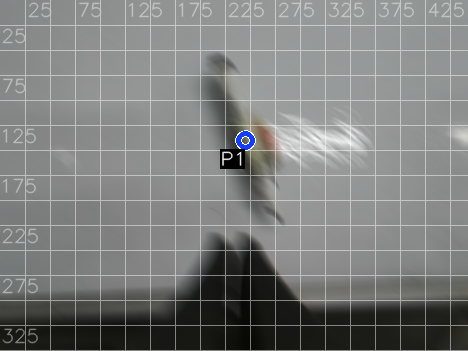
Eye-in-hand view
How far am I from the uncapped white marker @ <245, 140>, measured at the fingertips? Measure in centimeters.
16.6 cm
